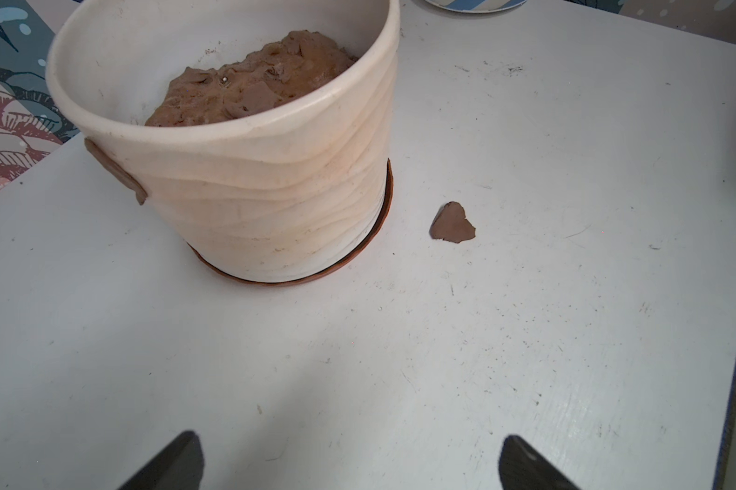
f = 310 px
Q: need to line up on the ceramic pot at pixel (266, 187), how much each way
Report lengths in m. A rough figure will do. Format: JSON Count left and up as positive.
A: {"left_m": 0.04, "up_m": 0.05}
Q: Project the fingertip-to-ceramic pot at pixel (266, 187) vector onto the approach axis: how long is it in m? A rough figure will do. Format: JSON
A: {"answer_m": 0.10}
